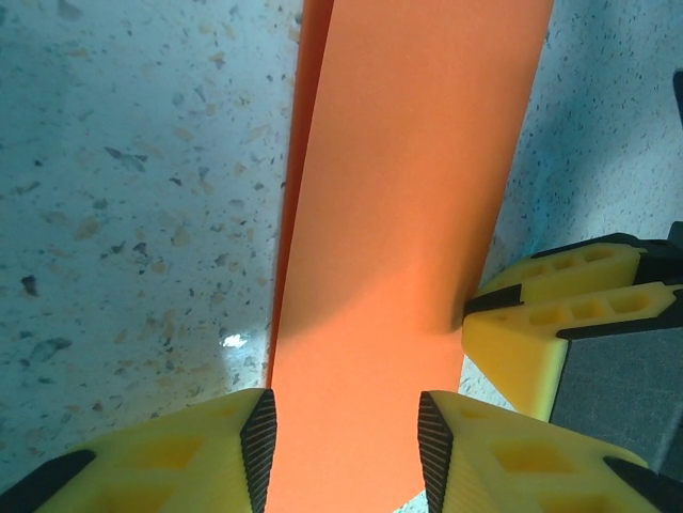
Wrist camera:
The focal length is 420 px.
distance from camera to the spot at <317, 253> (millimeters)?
106
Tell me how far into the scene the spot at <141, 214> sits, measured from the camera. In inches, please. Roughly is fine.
3
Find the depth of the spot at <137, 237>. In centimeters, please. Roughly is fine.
8
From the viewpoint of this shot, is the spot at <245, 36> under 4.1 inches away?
yep
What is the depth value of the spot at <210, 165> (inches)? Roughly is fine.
3
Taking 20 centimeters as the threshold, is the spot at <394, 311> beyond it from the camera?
nope
